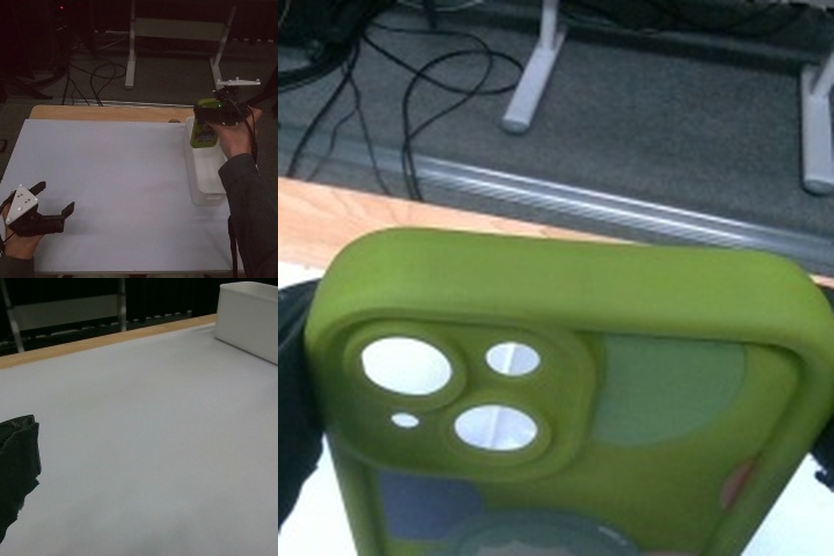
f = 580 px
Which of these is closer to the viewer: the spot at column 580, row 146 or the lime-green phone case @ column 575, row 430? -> the lime-green phone case @ column 575, row 430
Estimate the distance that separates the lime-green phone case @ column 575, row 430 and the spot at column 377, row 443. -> about 3.0 cm
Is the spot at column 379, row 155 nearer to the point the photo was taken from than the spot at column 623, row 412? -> nope
